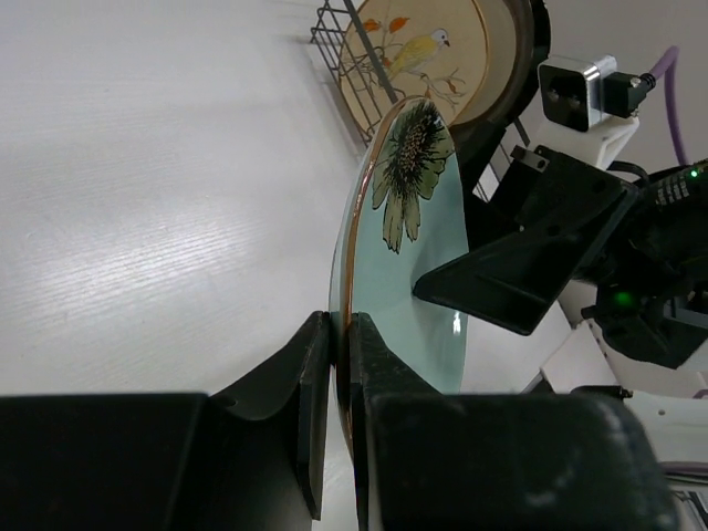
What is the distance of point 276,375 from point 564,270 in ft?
0.645

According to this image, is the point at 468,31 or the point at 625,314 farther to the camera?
the point at 468,31

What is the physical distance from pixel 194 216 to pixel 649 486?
0.421 metres

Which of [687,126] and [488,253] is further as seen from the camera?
[687,126]

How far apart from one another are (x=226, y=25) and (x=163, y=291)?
1.112 feet

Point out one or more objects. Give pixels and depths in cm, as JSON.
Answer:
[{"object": "rack", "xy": [333, 33], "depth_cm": 61.4}]

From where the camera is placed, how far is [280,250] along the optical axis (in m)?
0.451

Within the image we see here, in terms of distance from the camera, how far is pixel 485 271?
0.744 ft

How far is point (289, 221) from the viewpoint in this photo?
0.468m

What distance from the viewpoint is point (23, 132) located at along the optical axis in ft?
1.132

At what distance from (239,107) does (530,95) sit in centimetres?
35.6

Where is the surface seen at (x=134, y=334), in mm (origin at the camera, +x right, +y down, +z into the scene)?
(-179, 50, 345)

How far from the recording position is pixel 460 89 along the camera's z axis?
488 mm

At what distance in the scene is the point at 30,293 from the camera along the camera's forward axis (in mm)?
313

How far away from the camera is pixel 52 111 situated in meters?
0.363

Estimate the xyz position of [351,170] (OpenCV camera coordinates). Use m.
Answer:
(-0.008, -0.129, 0.554)

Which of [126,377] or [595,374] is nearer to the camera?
[126,377]

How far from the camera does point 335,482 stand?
0.400 m
